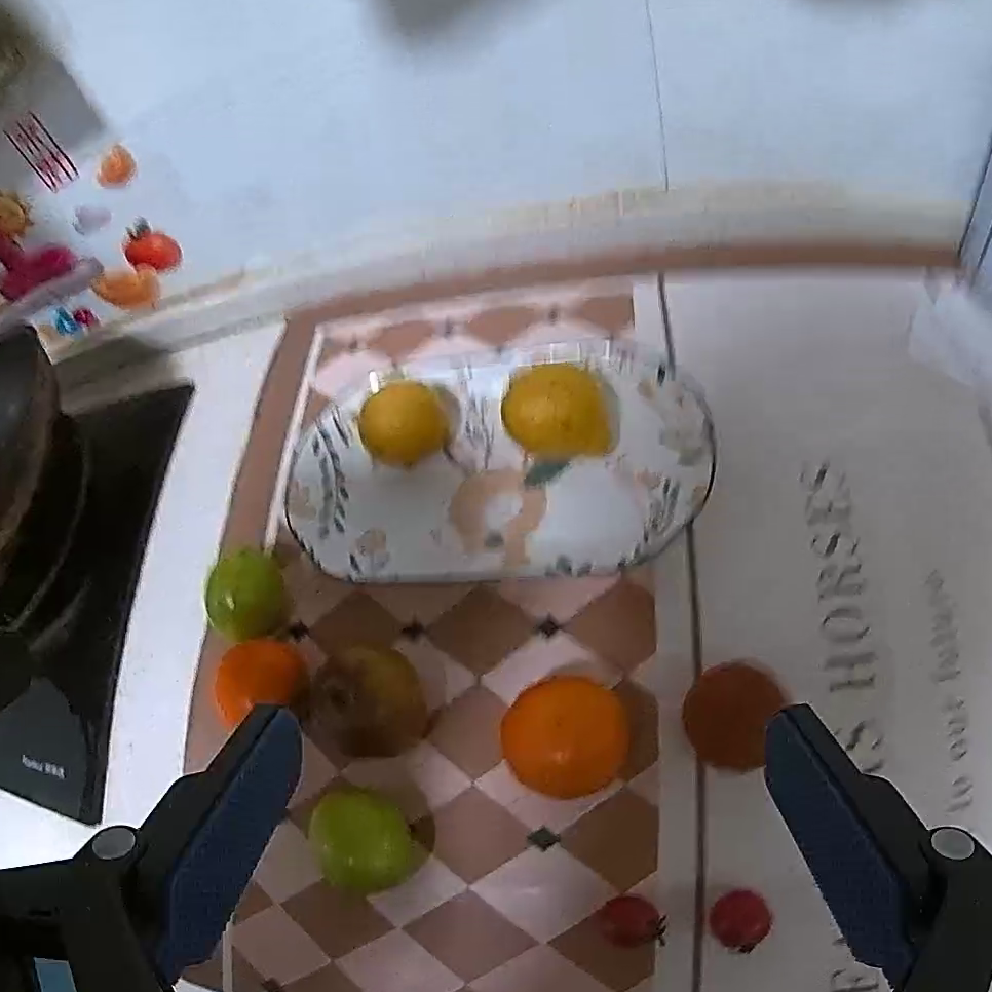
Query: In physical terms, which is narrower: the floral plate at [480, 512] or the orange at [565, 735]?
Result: The orange.
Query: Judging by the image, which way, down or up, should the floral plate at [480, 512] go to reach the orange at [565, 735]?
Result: Down.
